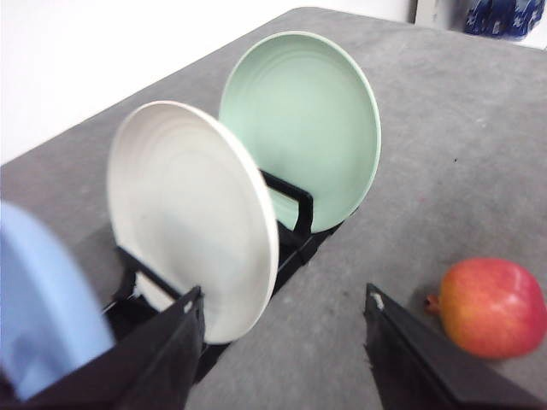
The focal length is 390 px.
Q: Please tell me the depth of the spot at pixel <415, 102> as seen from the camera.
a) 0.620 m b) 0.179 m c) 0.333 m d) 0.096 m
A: a)
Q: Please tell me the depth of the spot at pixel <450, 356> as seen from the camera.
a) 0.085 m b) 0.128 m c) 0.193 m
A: a)
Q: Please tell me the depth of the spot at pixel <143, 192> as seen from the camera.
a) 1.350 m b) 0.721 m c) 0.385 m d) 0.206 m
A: c)
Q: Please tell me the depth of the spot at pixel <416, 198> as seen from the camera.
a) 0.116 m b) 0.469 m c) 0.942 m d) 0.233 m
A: b)
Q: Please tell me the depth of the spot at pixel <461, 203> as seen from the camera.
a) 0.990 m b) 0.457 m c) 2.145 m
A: b)
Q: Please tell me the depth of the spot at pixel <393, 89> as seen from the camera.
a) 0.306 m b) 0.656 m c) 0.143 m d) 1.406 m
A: b)
